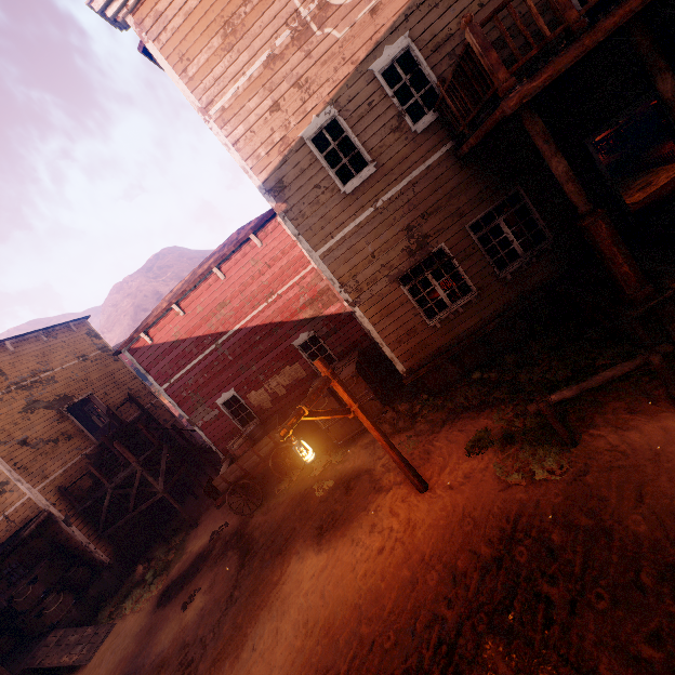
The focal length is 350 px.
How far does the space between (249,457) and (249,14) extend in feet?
37.8

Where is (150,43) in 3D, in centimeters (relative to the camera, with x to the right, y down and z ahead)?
(-419, -659, 772)

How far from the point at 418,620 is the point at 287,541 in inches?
182

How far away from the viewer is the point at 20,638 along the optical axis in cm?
1294

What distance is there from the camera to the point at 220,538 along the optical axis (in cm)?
1136

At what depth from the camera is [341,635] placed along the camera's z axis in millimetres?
5444

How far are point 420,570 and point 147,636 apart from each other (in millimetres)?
8586

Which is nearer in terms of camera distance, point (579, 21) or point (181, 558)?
point (579, 21)

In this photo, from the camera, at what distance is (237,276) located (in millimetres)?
12024

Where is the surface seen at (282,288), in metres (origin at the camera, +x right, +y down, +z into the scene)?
(-1.89, -1.70, 11.97)

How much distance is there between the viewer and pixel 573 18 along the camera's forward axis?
14.4 feet

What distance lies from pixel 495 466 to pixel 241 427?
33.3 feet

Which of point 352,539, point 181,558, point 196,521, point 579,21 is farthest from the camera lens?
point 196,521

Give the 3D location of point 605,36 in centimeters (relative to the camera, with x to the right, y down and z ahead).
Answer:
(336, -378, 430)

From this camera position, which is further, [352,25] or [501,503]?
[352,25]

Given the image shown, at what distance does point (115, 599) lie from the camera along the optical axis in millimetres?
12549

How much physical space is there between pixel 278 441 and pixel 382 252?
22.8ft

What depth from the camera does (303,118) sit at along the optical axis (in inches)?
309

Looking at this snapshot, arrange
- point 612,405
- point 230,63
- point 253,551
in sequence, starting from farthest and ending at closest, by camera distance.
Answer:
1. point 253,551
2. point 230,63
3. point 612,405

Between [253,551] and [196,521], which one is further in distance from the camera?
[196,521]

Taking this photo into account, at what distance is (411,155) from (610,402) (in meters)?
6.29

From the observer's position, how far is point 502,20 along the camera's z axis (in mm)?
6959

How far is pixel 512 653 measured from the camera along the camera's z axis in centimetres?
385
